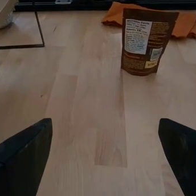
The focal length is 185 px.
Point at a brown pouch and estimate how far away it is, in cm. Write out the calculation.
Position in the image: (148, 39)
Opposite edges: (122, 41), (166, 44)
Span in the image = sqrt((166 - 122)^2 + (44 - 41)^2) = 44 px
Physical span: about 7.5 cm
Depth = focal length * physical span / span in the image = 185 * 7.5 / 44 = 31.5 cm
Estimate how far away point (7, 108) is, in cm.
31.7
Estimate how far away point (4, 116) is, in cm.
30.5
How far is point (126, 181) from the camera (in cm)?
22.9
